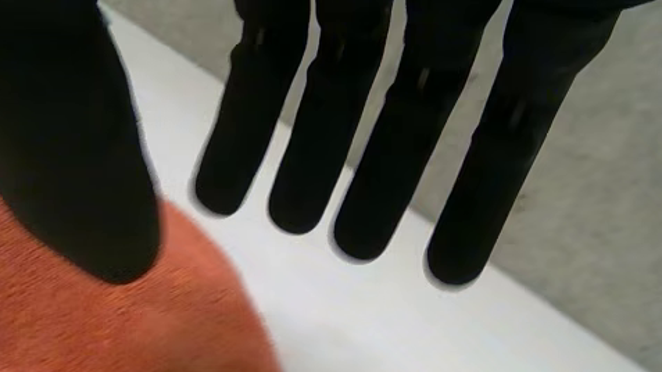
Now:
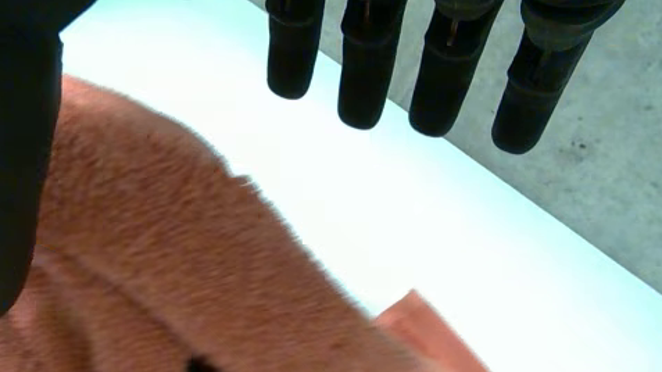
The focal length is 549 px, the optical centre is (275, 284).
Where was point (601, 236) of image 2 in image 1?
[546, 288]
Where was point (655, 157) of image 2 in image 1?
[594, 207]
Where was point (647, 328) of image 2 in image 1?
out of view
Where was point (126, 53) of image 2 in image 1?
hidden
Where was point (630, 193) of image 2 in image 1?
[572, 244]
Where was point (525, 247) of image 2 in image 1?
[470, 303]
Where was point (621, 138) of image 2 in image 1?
[558, 188]
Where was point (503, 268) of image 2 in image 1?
[448, 328]
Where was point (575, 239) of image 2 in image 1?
[520, 292]
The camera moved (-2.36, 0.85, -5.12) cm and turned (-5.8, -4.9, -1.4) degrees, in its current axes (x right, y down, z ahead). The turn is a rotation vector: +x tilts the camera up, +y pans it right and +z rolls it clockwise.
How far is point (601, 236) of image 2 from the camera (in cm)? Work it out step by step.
Match in image 1: (546, 288)
Lens distortion: small
Without the rotation = (546, 288) rotated by (5.8, 4.9, 1.4) degrees = (609, 239)
Disparity in x = 609 - 601 = 8 px, too small to triangulate
Depth ≈ 60.6 cm
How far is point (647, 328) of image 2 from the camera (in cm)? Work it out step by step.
Match in image 1: out of view, so can't triangulate
Depth ≈ 48.9 cm
